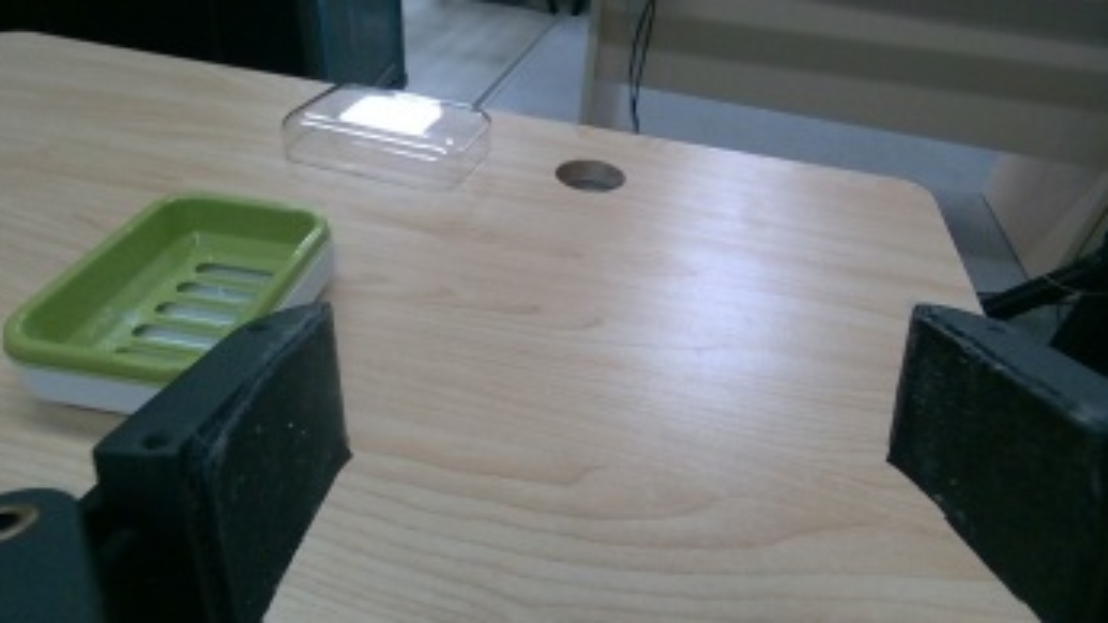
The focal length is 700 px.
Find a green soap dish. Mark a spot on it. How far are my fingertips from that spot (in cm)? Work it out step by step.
Where the fingertips would meet: pixel (635, 358), depth ≈ 11.2 cm
Green soap dish: pixel (175, 297), depth ≈ 33.7 cm
Ahead = object depth − fingertip depth = 33.7 − 11.2 = 22.5 cm
Right of the fingertips ≈ -20.5 cm
Down from the fingertips ≈ -1.6 cm
Distance = √(ahead² + right² + down²) = √(22.5² + (-20.5)² + (-1.6)²) = 30.5 cm
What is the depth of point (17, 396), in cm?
28.9
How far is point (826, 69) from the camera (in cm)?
132.2
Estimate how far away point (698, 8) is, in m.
1.32
